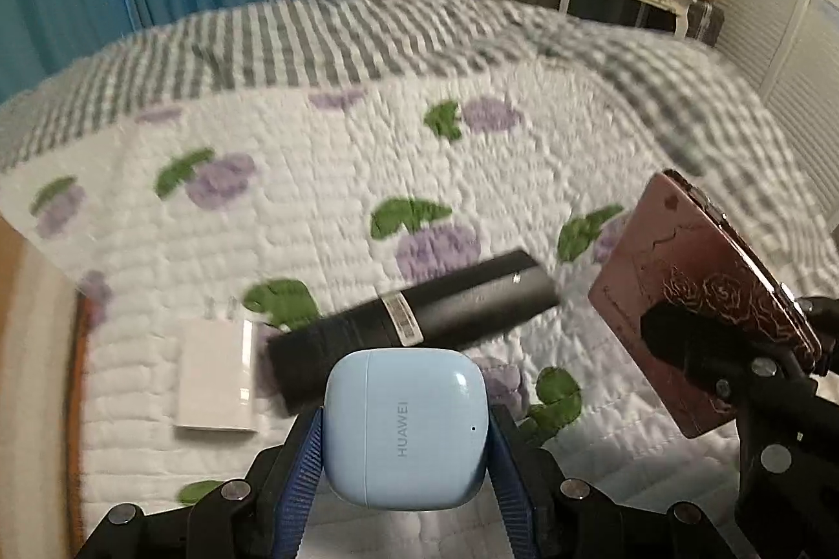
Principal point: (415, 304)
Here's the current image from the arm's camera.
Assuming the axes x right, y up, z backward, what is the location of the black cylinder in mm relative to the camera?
8, -2, -188
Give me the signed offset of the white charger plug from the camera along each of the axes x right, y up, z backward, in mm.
-85, -33, -168
